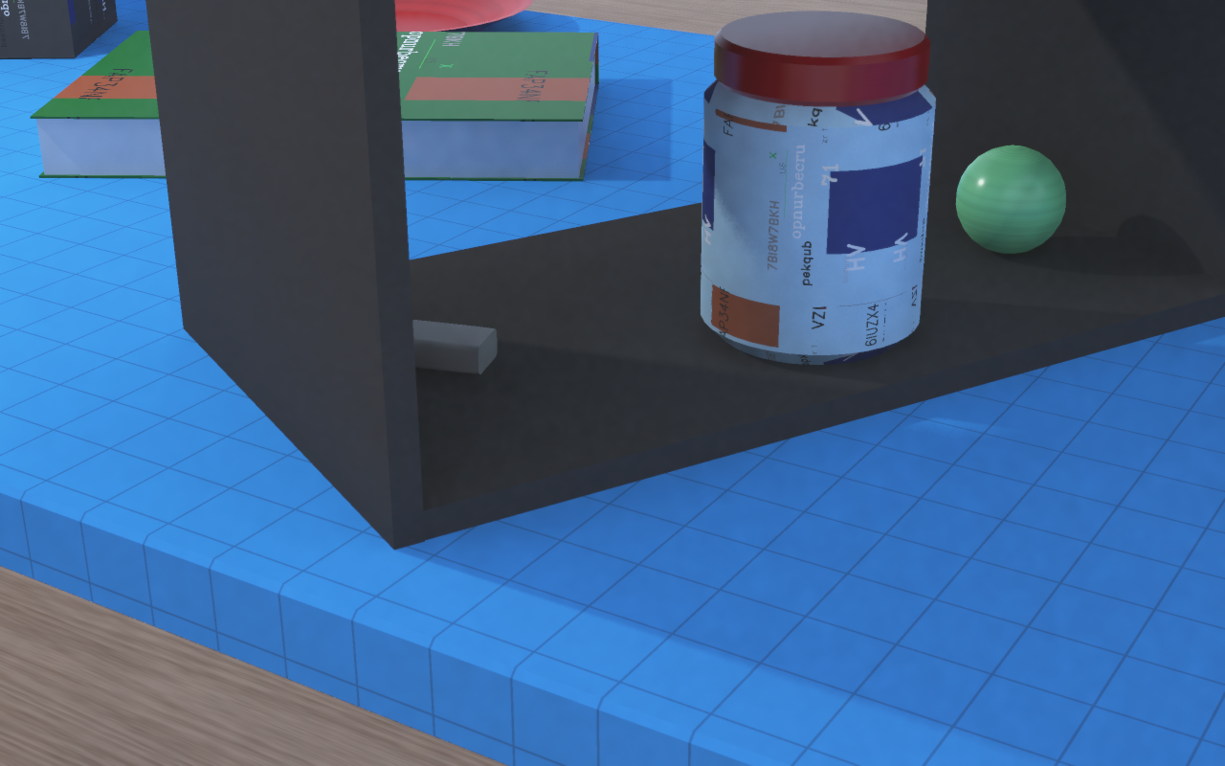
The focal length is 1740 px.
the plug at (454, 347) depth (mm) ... 546
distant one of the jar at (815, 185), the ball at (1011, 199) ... ball
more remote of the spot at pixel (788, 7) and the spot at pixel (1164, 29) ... spot at pixel (788, 7)
